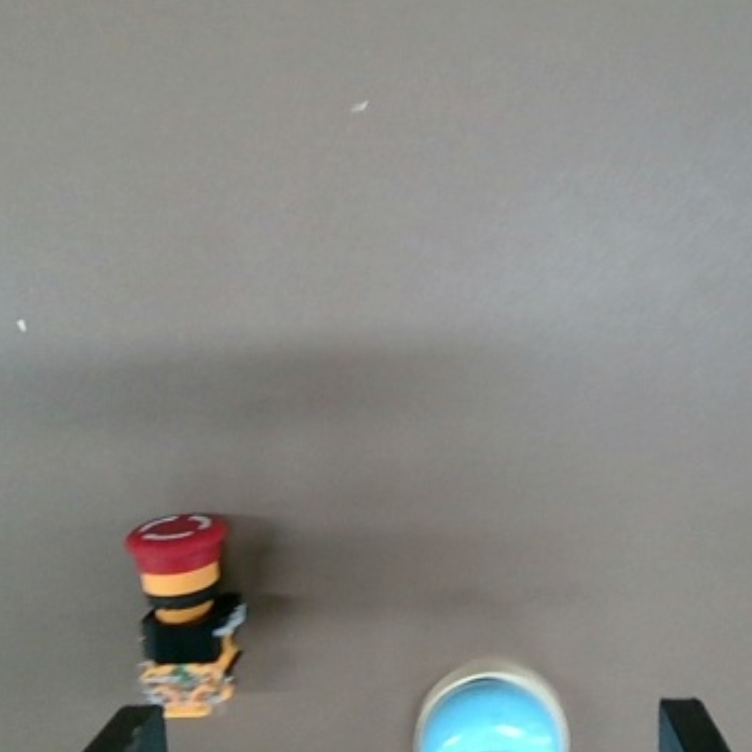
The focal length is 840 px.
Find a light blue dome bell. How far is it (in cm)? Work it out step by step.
Position in the image: (493, 727)
Endpoints: (415, 743), (567, 743)
Size in the image = 567 - 415 = 152 px
Physical size: about 6.2 cm
Depth = focal length * physical size / size in the image = 840 * 6.2 / 152 = 34.3 cm
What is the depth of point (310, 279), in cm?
34.2
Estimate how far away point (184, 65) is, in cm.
33.2
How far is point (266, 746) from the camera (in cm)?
36.7
